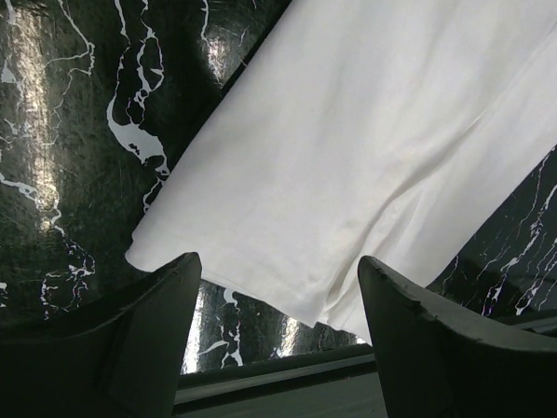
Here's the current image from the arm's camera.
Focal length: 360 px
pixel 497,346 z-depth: 2 inches.
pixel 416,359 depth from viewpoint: 3 inches.
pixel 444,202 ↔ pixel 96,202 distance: 9 inches.
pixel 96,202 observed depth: 7 inches.
